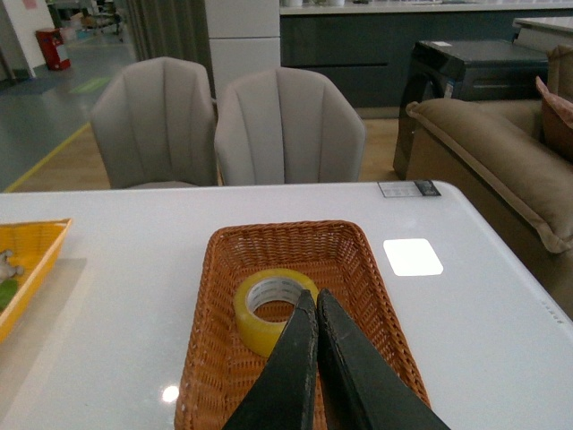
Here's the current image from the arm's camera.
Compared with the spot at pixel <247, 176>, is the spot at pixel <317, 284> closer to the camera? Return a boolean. True
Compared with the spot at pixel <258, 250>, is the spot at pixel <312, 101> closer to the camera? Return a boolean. False
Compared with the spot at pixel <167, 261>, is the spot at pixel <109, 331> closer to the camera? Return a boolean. True
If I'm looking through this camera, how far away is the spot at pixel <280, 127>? The distance between the lens and the spot at pixel <280, 127> is 112.9 cm.
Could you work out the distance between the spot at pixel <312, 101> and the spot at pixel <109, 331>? The spot at pixel <109, 331> lies at a distance from the spot at pixel <312, 101> of about 84.0 cm.
